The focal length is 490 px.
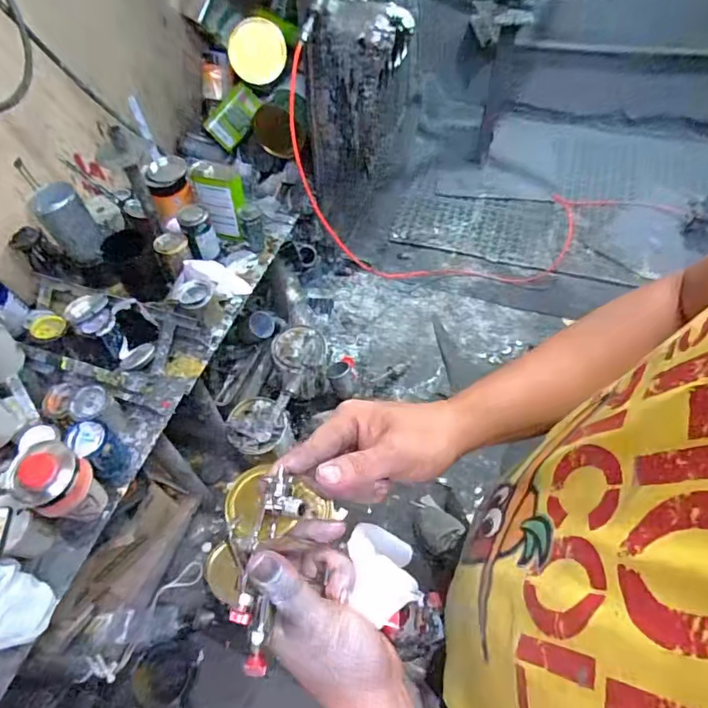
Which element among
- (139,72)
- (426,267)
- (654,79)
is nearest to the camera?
(139,72)

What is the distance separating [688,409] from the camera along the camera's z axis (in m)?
0.239

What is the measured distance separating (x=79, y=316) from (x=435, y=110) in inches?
76.48

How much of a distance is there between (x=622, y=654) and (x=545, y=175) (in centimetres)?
231.5

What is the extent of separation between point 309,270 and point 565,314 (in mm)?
909

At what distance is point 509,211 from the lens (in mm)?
2098

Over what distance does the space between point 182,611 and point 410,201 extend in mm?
1671

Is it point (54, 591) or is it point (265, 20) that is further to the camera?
point (265, 20)

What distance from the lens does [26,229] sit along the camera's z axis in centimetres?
107.2

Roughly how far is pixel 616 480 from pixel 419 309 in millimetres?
1556

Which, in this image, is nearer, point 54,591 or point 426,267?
point 54,591

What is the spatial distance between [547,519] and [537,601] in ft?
0.162

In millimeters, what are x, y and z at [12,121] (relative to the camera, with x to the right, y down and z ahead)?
(-722, -490, 1002)

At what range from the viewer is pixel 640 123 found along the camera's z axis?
223.2 centimetres

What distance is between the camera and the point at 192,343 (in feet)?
3.389

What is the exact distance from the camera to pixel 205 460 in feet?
4.859

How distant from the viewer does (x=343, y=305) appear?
6.016ft

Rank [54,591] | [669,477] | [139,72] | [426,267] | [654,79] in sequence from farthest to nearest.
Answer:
1. [654,79]
2. [426,267]
3. [139,72]
4. [54,591]
5. [669,477]

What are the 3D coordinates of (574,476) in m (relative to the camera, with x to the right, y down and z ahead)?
(0.131, 0.074, 0.301)

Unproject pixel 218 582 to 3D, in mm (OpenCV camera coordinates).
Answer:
(-307, 517, 1082)

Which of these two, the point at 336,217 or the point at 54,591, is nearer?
the point at 54,591

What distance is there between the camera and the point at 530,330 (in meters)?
1.726

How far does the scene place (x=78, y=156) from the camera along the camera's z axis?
119.1cm
